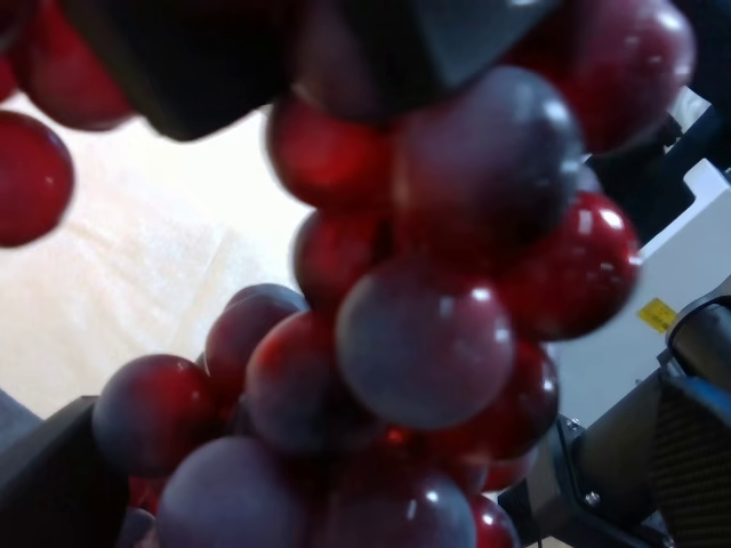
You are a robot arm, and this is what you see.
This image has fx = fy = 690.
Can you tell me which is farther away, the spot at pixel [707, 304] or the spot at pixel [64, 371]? spot at pixel [707, 304]
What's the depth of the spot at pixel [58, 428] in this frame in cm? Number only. 10.3
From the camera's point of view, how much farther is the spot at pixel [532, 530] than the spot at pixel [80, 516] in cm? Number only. 38.1
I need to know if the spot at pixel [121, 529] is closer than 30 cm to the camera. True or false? true
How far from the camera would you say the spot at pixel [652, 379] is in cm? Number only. 46.7
